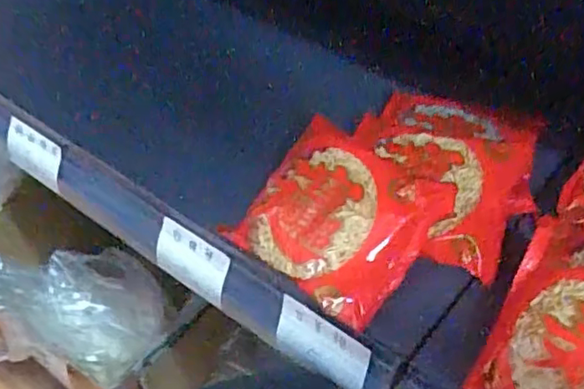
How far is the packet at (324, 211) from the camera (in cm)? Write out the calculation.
Opposite edges: (445, 184), (340, 322)
Physical size ≈ 11.9 cm
Size in pixels = √((445 − 340)² + (322 − 184)²) = 173 px
Focal length ≈ 610 px
Depth = focal length × physical size ÷ size in pixels = 610 × 11.9 ÷ 173 = 42.0 cm
